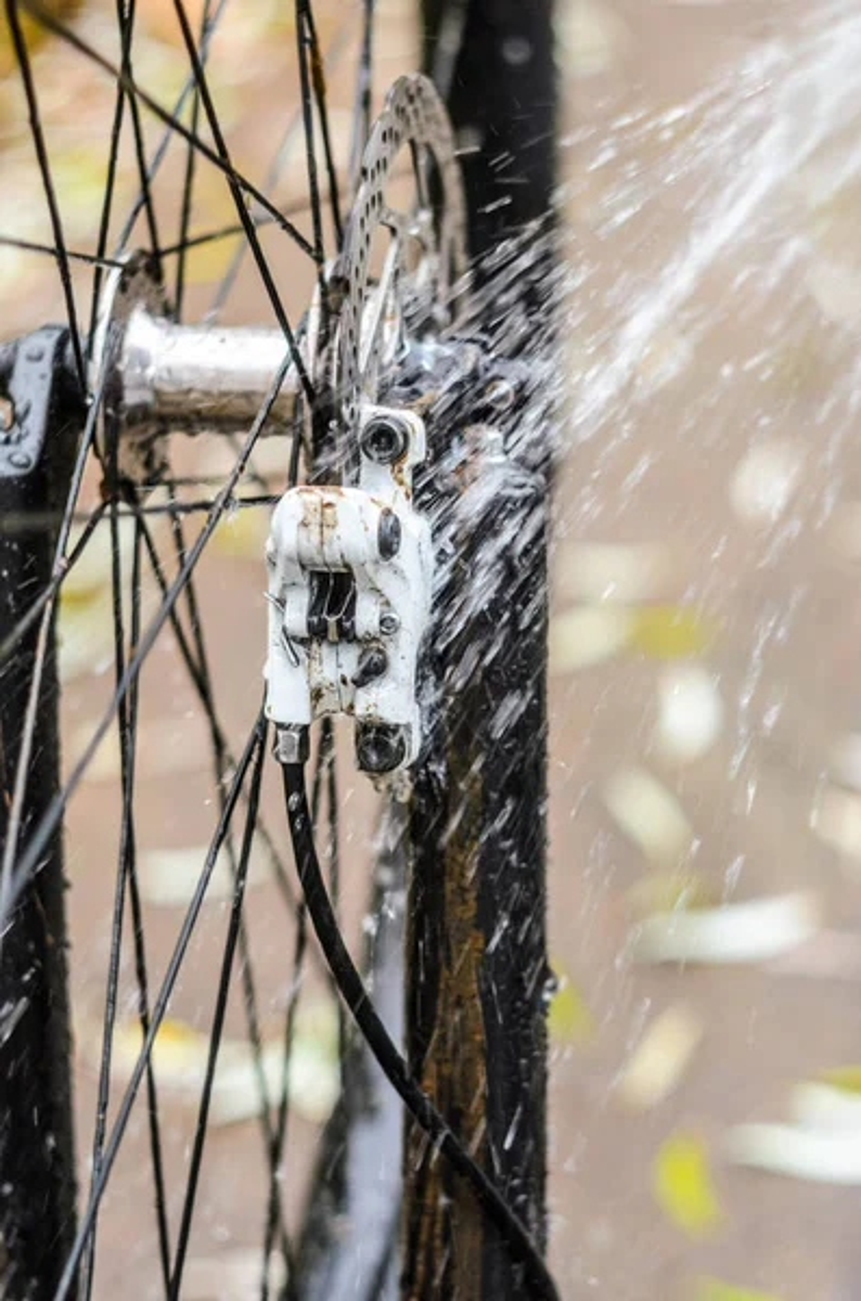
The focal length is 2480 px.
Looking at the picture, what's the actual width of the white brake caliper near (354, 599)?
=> roughly 1.5 inches
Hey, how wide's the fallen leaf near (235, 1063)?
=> roughly 1.5 inches
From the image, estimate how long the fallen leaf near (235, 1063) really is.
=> roughly 4.4 inches
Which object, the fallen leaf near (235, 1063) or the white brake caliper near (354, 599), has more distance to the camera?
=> the fallen leaf
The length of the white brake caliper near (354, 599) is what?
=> roughly 3.4 inches
